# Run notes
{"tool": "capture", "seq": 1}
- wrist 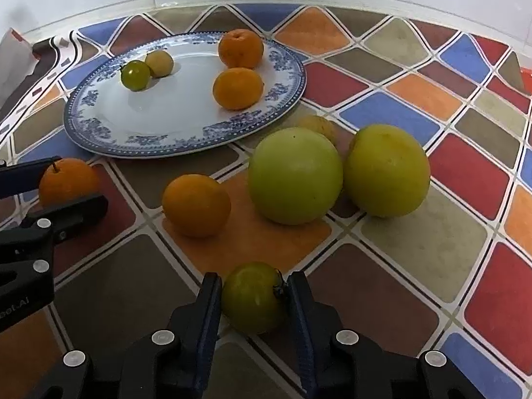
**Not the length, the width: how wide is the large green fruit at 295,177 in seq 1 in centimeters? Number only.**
4.7

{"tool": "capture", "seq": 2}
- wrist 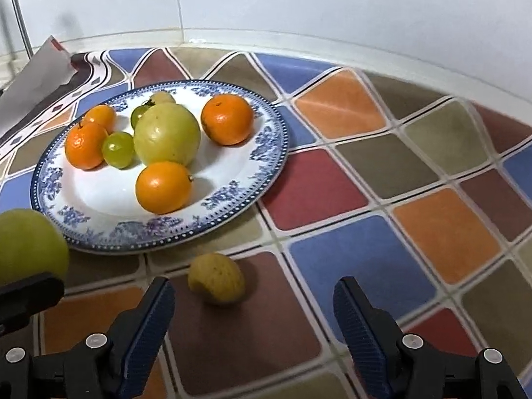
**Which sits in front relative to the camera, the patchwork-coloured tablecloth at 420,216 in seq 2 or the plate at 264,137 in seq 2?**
patchwork-coloured tablecloth

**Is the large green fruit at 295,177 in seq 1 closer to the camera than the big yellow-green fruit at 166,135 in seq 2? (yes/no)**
yes

